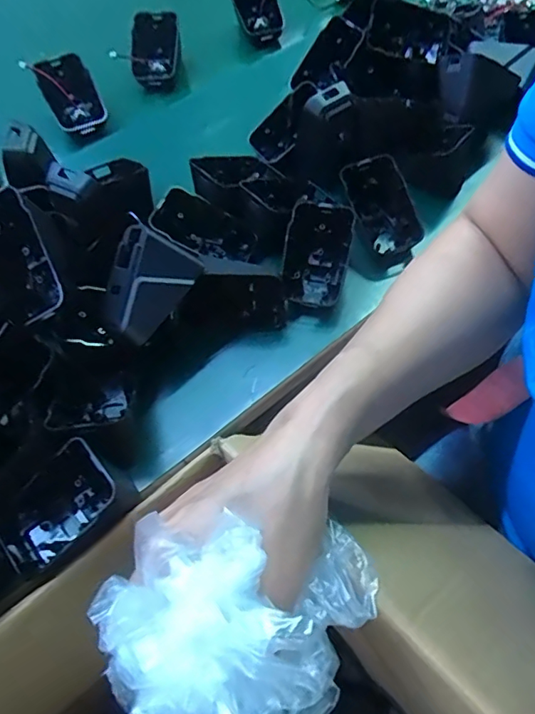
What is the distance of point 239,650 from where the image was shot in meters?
0.192

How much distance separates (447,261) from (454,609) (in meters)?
0.198

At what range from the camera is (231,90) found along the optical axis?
60.9 cm

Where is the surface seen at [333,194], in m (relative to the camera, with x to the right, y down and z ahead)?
(0.052, -0.122, 0.408)

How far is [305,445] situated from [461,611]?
127 mm

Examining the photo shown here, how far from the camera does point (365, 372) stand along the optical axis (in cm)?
26.3

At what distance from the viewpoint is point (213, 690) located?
185 mm

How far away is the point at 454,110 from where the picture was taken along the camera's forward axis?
419 mm

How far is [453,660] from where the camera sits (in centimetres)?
22.0

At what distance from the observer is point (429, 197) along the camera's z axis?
1.358 feet

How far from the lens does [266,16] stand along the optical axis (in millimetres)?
581

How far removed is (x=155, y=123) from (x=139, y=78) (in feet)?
0.129

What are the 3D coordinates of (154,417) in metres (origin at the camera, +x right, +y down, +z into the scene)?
(-0.069, 0.039, 0.323)

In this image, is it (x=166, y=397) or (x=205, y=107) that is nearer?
(x=166, y=397)

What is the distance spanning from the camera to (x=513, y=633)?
0.834ft

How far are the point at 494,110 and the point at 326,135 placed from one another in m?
0.145

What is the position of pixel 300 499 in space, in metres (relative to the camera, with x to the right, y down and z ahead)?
(0.015, 0.065, 0.225)

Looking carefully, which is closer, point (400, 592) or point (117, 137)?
point (400, 592)

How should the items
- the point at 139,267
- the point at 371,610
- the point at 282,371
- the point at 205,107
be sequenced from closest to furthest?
the point at 371,610, the point at 139,267, the point at 282,371, the point at 205,107

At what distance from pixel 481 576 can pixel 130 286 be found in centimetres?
27.2

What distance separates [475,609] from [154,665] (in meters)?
0.174

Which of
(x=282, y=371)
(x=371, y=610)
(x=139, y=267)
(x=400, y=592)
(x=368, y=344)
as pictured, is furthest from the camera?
(x=282, y=371)

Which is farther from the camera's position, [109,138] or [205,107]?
[205,107]
